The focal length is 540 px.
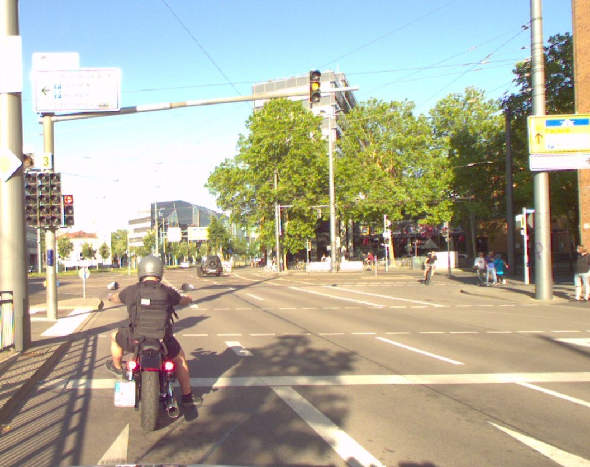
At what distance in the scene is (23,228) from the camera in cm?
802

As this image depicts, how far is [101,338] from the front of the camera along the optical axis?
32.8 feet

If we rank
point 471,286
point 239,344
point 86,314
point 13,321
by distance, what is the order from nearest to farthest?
point 13,321 → point 239,344 → point 86,314 → point 471,286

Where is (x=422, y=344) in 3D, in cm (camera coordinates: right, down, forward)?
(207, 195, 1058)

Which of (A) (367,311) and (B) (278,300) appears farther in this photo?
(B) (278,300)

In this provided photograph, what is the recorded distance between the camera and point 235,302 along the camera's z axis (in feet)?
62.2

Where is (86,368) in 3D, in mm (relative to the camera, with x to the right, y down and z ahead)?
(-2948, 1906, 7180)

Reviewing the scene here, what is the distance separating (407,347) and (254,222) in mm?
55764

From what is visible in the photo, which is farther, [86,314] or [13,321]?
[86,314]

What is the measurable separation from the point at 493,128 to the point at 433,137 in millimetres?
6634

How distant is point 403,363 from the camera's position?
8.49 meters

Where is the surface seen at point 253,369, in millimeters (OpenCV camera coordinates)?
(-633, 1871, 7624)

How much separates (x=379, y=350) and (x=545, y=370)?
7.47 feet

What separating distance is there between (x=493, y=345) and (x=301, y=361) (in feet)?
12.7

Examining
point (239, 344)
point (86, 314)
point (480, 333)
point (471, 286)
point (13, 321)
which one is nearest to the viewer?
point (13, 321)

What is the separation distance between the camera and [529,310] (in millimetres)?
17810

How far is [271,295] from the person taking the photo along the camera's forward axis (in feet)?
76.1

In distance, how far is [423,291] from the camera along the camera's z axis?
25924 millimetres

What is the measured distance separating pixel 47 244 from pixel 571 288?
19.7 m

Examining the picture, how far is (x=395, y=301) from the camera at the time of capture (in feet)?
66.7

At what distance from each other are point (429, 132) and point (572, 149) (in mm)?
49499

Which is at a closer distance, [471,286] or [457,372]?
[457,372]

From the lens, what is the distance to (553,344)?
10954 millimetres
